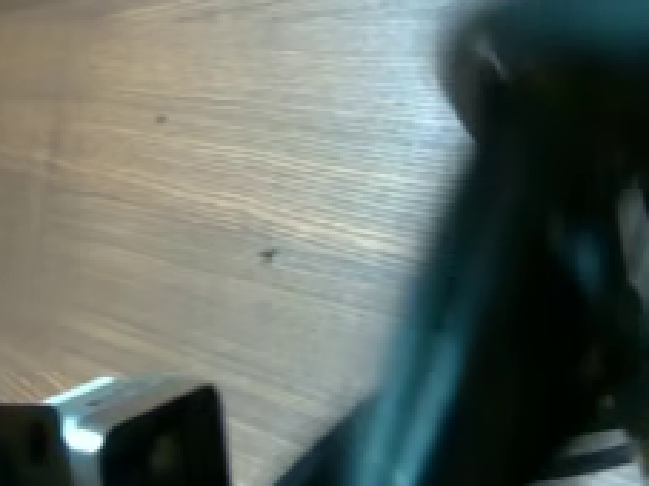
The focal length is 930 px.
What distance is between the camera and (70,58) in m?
0.58

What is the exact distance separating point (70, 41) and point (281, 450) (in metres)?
0.31

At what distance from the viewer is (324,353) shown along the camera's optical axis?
1.320 ft

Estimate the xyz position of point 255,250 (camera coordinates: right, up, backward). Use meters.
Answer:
(-0.033, -0.003, -0.439)

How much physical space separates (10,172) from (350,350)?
0.35m

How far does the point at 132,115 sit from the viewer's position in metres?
0.52

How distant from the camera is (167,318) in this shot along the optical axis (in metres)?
0.49

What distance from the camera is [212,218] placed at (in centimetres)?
46.4

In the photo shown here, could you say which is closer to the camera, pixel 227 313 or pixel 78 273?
pixel 227 313

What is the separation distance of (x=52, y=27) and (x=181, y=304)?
0.24 metres

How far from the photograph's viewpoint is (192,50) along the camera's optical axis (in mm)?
487

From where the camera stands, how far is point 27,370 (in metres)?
0.60

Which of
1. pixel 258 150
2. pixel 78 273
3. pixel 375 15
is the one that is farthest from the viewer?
pixel 78 273

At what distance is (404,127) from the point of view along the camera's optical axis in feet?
1.24

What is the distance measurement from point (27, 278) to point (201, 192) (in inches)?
7.65

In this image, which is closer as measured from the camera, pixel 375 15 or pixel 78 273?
pixel 375 15

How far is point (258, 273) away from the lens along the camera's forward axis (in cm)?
43.6

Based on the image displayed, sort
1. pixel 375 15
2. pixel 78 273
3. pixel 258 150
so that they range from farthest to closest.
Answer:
pixel 78 273 > pixel 258 150 > pixel 375 15

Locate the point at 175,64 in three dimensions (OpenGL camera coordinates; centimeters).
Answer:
(-8.1, 9.6, -49.7)

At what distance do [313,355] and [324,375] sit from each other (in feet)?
0.04

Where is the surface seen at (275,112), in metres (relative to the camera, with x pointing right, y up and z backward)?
(-0.023, 0.061, -0.435)

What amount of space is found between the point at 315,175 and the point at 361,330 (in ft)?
0.24
